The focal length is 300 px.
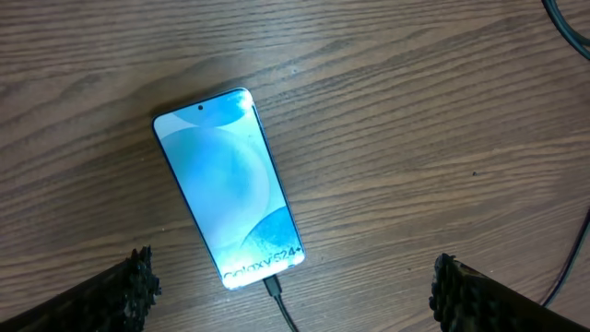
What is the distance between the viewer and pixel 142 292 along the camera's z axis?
0.09 m

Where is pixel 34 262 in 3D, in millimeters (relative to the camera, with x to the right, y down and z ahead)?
(-201, 74, 228)

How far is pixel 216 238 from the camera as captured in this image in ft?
0.80

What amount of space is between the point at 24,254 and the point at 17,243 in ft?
0.03

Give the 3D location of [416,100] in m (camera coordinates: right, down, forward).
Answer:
(0.106, -0.058, 0.263)

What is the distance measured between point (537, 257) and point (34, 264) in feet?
1.63

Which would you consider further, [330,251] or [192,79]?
[330,251]

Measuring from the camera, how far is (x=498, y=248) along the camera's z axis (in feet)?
1.07

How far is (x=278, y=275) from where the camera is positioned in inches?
10.88

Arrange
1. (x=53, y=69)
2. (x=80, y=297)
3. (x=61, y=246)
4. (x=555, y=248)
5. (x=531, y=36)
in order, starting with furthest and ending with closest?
1. (x=555, y=248)
2. (x=531, y=36)
3. (x=61, y=246)
4. (x=53, y=69)
5. (x=80, y=297)

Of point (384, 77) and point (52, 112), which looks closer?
point (52, 112)

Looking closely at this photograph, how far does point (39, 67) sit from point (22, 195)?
92mm

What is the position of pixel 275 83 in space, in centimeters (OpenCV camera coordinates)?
(-1.6, -6.5, 23.4)

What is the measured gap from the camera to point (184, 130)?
0.22 metres

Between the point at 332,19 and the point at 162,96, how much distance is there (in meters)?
0.14

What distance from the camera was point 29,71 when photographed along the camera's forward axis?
0.20m

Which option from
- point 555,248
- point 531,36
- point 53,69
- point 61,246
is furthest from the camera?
point 555,248

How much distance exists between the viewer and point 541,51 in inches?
10.98

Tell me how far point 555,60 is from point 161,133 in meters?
0.36

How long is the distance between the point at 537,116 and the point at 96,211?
41.0cm

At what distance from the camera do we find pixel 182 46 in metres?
0.21

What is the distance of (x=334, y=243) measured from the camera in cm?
28.0

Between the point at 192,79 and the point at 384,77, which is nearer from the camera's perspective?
the point at 192,79
